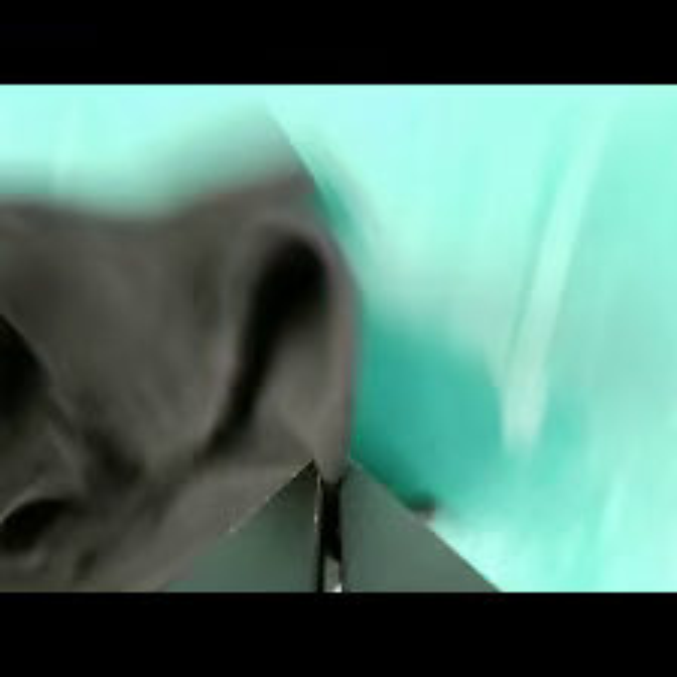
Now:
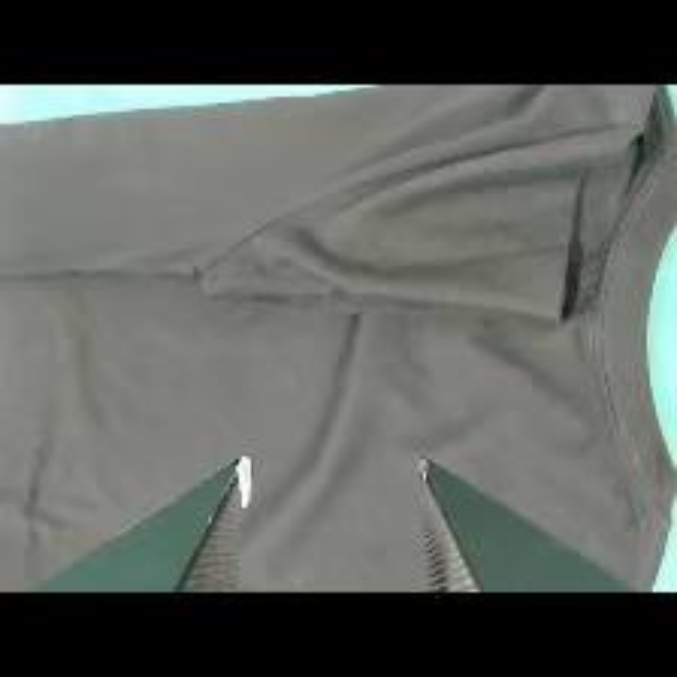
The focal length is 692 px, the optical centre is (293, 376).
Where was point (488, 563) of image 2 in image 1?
on the gripper
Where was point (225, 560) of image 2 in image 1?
on the gripper
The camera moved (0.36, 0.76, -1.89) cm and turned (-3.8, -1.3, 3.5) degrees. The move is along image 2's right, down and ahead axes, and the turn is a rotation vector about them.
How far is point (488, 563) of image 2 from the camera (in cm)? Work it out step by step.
In image 1: it moves with the camera, so can't triangulate
Depth ≈ 11.7 cm
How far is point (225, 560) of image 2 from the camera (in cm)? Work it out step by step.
In image 1: it moves with the camera, so can't triangulate
Depth ≈ 14.5 cm
